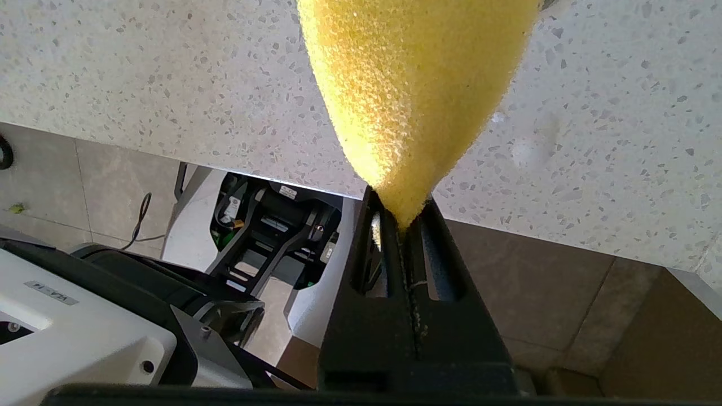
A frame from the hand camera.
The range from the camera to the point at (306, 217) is 94.5 centimeters.
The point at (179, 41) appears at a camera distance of 19.2 centimeters.
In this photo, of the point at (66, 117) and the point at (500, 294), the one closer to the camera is the point at (66, 117).
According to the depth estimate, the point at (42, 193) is 133.4 centimeters from the camera.
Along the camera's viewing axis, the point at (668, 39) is 15.7 centimeters out.
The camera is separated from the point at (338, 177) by 21.0 centimeters.
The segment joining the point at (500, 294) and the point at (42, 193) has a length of 165.6 centimeters.
